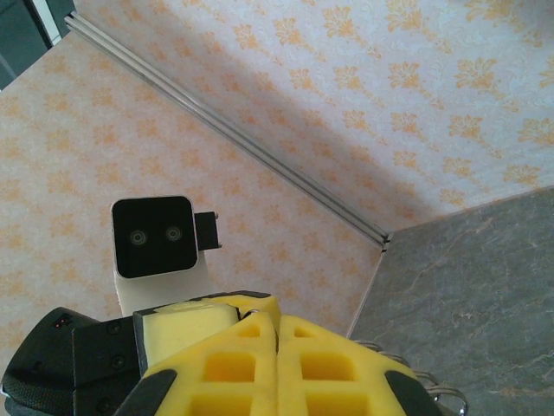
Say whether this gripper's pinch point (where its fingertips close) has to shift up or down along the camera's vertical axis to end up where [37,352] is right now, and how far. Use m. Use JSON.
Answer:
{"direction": "down", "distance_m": 0.053}

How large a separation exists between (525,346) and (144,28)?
86.5 centimetres

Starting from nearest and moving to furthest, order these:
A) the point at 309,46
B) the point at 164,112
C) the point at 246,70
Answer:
the point at 309,46 → the point at 246,70 → the point at 164,112

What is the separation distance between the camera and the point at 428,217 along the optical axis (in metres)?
0.763

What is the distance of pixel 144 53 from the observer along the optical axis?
79.4 centimetres

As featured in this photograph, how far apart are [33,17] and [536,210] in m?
2.960

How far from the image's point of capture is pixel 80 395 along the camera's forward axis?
0.458 feet

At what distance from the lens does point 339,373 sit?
7.2 centimetres

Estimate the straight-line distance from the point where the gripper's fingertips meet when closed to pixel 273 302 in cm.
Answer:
3.1

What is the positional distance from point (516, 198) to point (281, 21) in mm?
485

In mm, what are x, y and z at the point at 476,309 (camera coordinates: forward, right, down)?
(500, 292, 156)

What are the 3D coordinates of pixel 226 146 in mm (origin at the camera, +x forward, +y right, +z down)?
(861, -138, -150)

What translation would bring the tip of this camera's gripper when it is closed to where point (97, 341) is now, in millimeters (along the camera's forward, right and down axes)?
(57, -82, 26)

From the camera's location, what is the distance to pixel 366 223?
91.0 centimetres

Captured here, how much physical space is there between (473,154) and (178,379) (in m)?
0.605

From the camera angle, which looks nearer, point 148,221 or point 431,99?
point 148,221

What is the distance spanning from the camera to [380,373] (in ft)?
0.205

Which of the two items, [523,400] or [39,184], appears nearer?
[523,400]

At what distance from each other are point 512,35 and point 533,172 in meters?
0.234

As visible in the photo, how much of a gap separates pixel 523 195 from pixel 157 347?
631 millimetres

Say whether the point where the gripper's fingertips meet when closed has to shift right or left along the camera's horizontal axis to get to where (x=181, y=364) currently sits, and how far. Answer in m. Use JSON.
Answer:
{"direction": "left", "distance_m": 0.020}

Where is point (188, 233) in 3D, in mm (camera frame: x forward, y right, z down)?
(190, -52, 16)

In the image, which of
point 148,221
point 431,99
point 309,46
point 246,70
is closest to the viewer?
point 148,221

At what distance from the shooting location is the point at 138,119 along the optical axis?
2.645ft

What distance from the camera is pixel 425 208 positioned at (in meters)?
0.741

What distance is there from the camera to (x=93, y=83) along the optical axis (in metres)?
0.792

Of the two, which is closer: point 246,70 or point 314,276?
point 246,70
